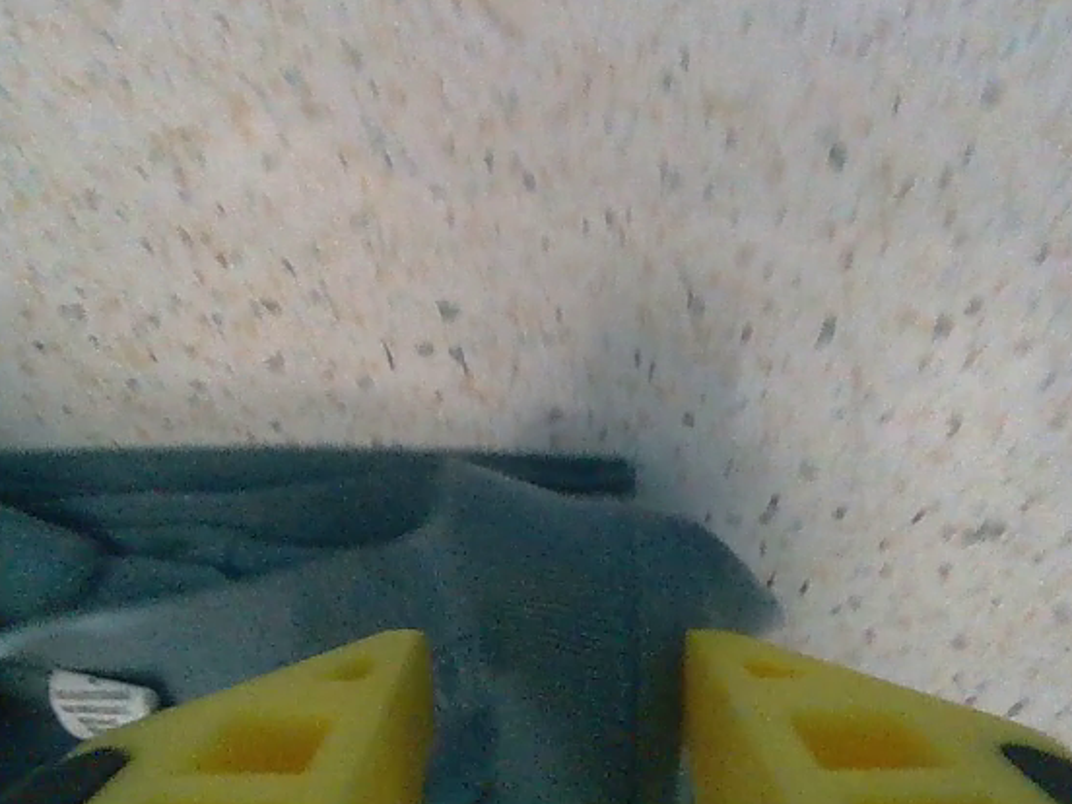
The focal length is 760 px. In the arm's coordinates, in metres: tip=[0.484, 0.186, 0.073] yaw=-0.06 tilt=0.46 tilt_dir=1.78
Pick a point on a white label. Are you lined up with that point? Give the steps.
White label: pixel (90, 707)
Where the gripper would land: (556, 667)
Gap right in the image ≈ -0.103 m
Gap up in the image ≈ -0.032 m
Image right, in the arm's axes = (cos(yaw), sin(yaw)) = (cos(-0.06), sin(-0.06)) = (0.998, -0.060)
Image up, in the arm's axes = (-sin(yaw), cos(yaw)) = (0.060, 0.998)
Move = gap right * image right + gap up * image up = -0.103 * (0.998, -0.060) + (-0.032) * (0.060, 0.998) = (-0.105, -0.026) m
New position = tip + move = (0.484, 0.186) + (-0.105, -0.026) = (0.379, 0.160) m
Length of the move = sqrt((-0.105)^2 + (-0.026)^2) = 0.108 m
Lined up (within 0.02 m)? 0.108 >= 0.02, so no
